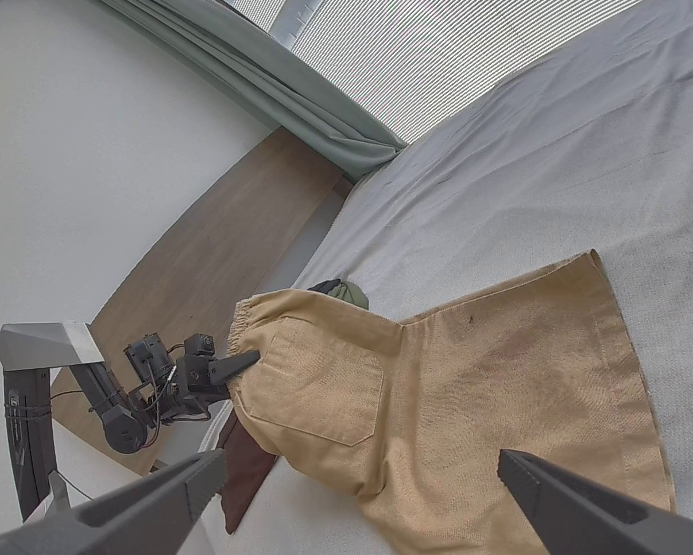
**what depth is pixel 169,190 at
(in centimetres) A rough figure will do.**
104

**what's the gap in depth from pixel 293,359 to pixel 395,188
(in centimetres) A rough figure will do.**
58

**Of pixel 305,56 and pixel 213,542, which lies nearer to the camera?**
pixel 213,542

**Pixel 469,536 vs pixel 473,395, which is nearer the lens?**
pixel 469,536

